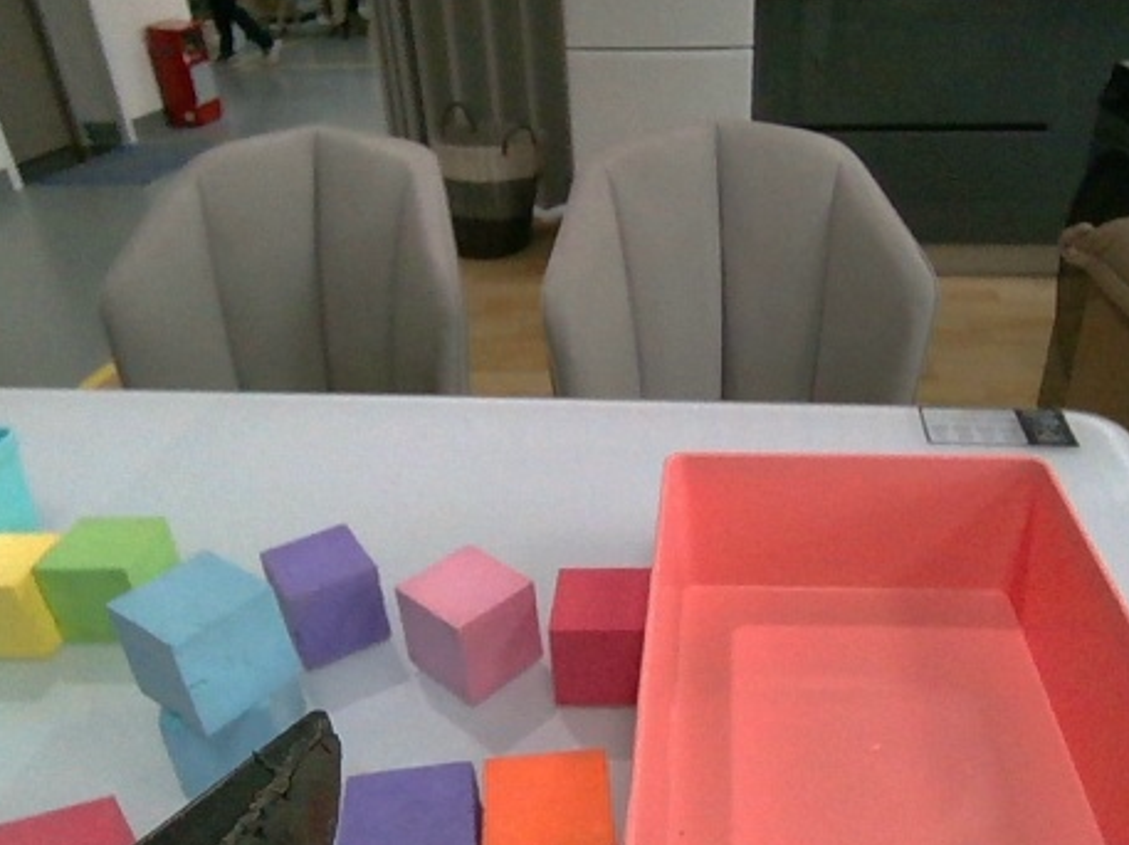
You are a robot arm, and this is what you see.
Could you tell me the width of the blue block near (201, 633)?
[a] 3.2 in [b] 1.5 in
a

